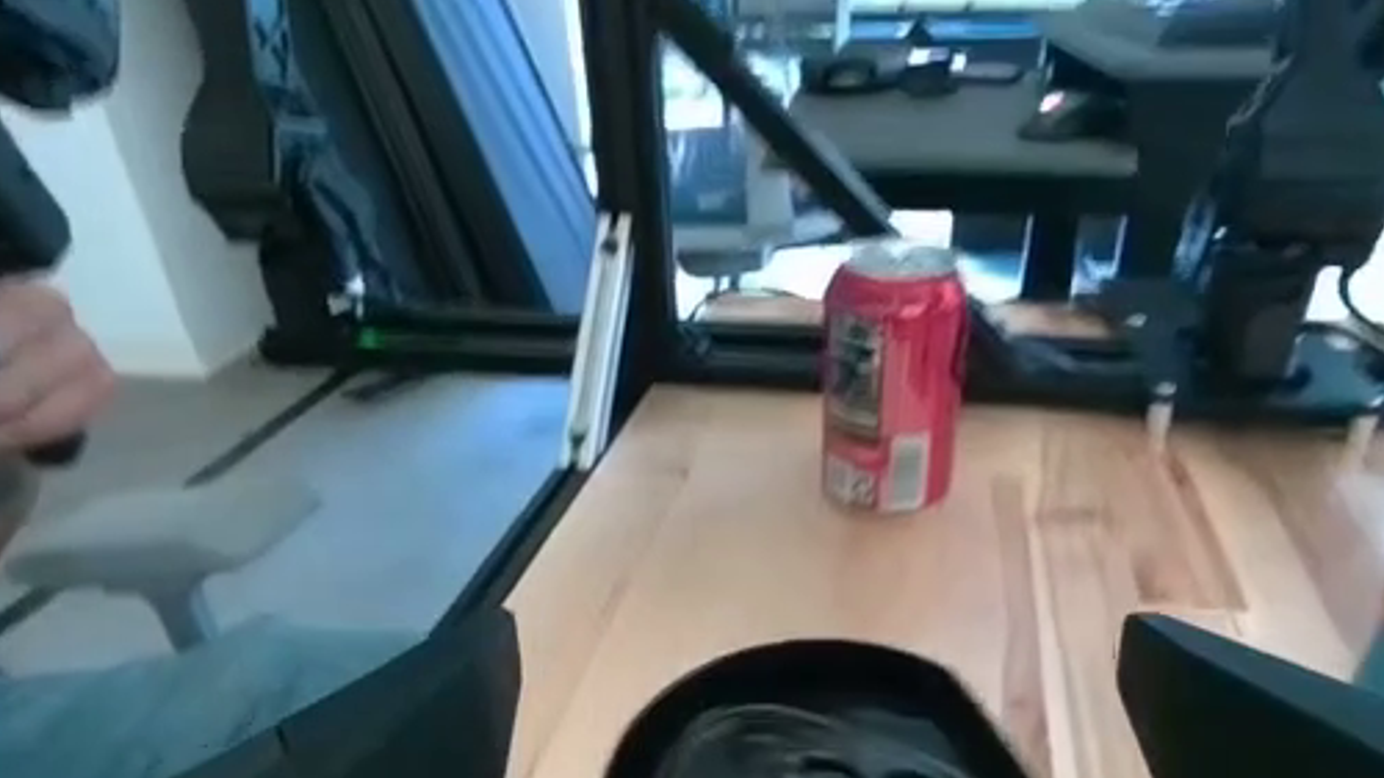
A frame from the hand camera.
For the red can, the width is 63 millimetres.
In this image, the depth of the red can is roughly 382 millimetres.
The object referred to as the red can is roughly 124 millimetres long.
